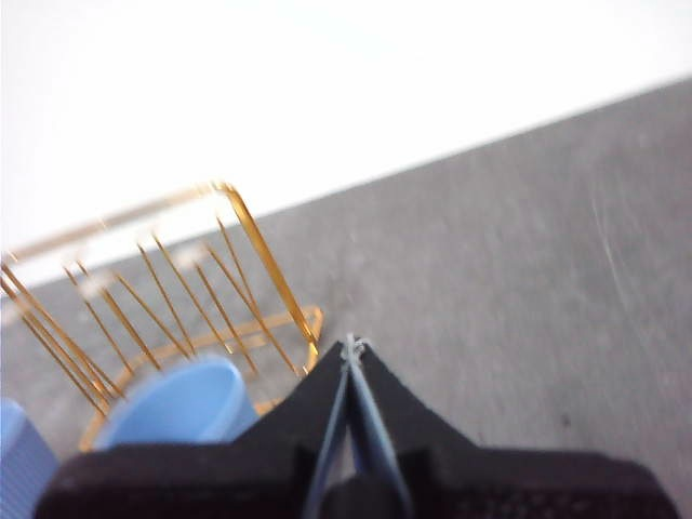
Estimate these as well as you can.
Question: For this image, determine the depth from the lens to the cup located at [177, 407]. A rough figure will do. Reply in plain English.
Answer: The picture puts the cup located at [177, 407] at a depth of 31 cm.

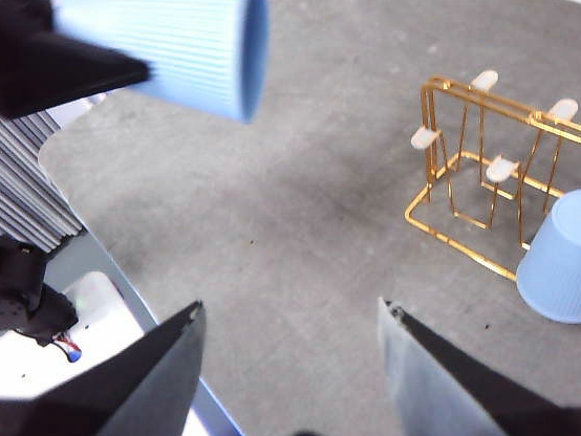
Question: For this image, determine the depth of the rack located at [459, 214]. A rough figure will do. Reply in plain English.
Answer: The picture puts the rack located at [459, 214] at a depth of 56 cm.

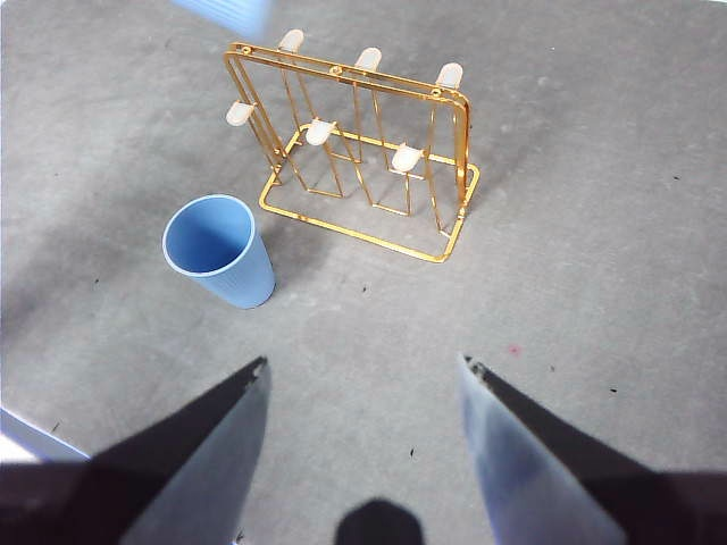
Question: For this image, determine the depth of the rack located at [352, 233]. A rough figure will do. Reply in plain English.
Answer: The picture puts the rack located at [352, 233] at a depth of 56 cm.

